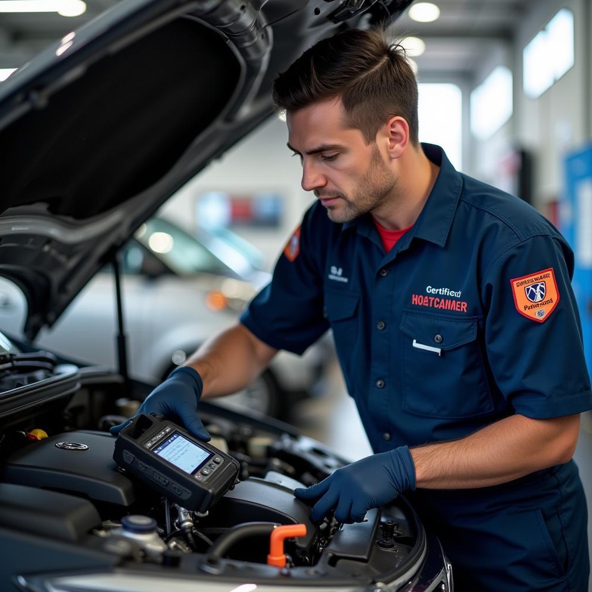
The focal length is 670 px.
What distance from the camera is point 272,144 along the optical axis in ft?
36.0

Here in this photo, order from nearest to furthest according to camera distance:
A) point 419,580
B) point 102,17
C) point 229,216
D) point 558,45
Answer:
1. point 102,17
2. point 419,580
3. point 558,45
4. point 229,216

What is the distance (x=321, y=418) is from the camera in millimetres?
4558

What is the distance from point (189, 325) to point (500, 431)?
9.35 ft

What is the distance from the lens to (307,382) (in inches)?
156

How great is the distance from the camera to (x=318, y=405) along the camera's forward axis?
4992mm

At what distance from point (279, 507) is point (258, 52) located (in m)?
0.89

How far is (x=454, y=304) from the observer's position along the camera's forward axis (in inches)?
51.3

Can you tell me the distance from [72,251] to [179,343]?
7.04ft

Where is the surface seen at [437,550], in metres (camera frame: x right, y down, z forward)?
(0.25, 0.45, 1.17)

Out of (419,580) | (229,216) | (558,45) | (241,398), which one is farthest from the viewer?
(229,216)

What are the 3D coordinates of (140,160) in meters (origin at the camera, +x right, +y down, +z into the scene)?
(-0.37, -0.33, 1.60)

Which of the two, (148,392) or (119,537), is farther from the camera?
(148,392)

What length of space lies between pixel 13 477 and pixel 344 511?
535mm

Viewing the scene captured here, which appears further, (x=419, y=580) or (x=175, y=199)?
(x=175, y=199)

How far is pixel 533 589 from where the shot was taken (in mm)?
1259

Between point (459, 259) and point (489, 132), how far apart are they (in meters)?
9.60

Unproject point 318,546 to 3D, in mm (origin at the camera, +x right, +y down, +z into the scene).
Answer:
(36, 411, 1092)

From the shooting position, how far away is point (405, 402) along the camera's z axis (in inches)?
53.6

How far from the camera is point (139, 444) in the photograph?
1067 millimetres

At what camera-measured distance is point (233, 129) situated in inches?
68.1

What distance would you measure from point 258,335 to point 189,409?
411 millimetres

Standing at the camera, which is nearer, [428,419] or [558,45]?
[428,419]
